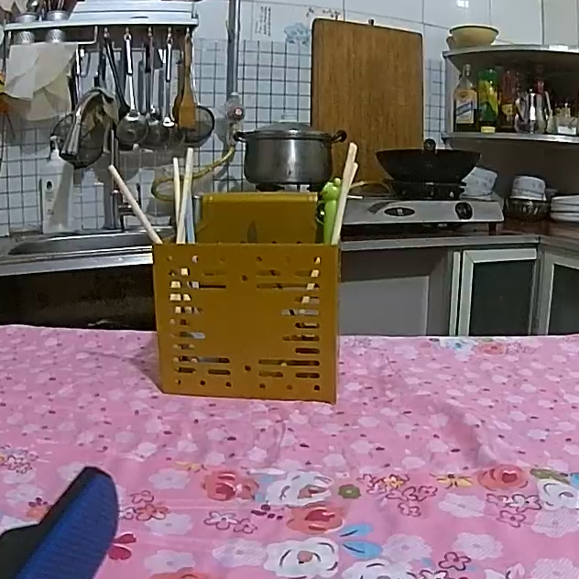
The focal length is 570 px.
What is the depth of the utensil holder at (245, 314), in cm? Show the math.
Real size ≈ 15.1 cm
Edge pixels: (156, 321), (337, 323)
Size in pixels = √((337 - 156)² + (323 - 321)²) = 181 px
Depth = focal length · real size / size in pixels = 570 · 15.1 / 181 = 47.6 cm
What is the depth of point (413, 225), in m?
1.494
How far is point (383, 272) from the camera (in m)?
1.465
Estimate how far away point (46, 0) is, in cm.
132.1
